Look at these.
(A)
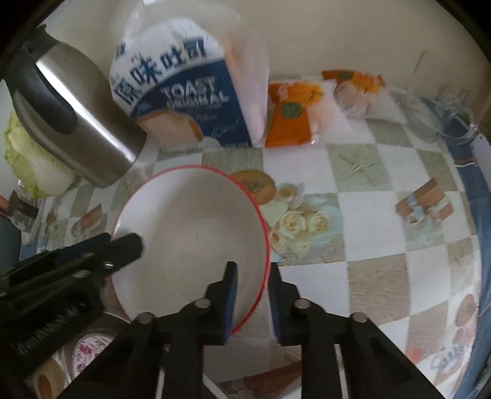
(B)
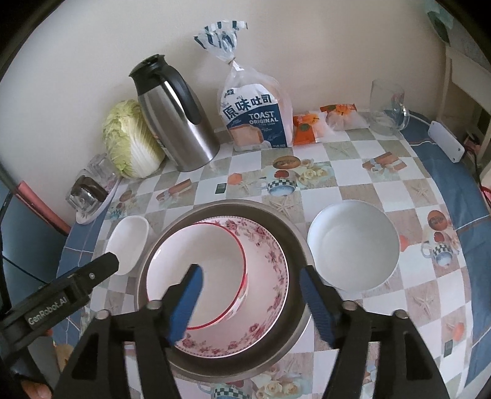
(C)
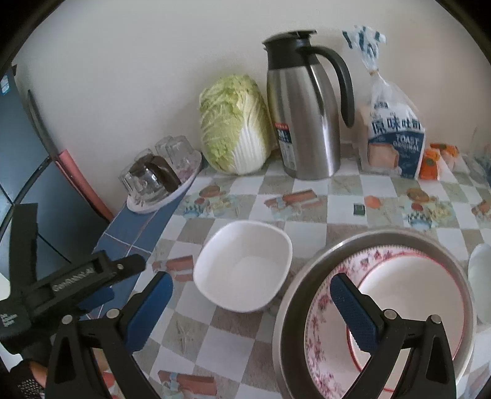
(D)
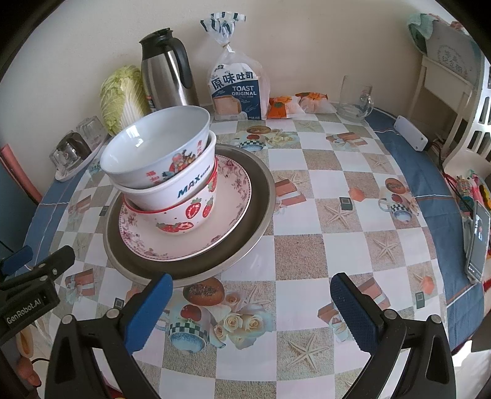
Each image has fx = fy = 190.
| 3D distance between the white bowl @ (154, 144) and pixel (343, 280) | 0.215 m |
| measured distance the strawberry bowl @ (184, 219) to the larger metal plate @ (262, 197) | 0.090 m |
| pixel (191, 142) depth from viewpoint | 0.138 m |
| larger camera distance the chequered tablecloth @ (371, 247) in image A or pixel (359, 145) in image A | Pixel (359, 145) in image A |
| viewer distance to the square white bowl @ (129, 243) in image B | 0.323 m |
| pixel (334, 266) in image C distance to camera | 0.173 m |
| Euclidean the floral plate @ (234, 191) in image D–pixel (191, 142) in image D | 0.125 m |
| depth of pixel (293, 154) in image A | 0.185 m |
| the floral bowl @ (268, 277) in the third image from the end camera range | 0.206 m |
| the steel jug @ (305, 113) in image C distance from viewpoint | 0.280 m |
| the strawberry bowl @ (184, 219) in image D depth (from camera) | 0.183 m |
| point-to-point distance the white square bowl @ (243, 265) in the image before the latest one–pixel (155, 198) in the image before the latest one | 0.323 m |
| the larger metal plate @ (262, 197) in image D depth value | 0.217 m |
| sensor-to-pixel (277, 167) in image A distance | 0.182 m |
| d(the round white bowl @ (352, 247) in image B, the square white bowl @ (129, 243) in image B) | 0.390 m |
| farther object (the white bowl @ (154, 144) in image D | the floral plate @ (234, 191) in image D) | The floral plate |
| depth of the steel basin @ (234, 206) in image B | 0.265 m |
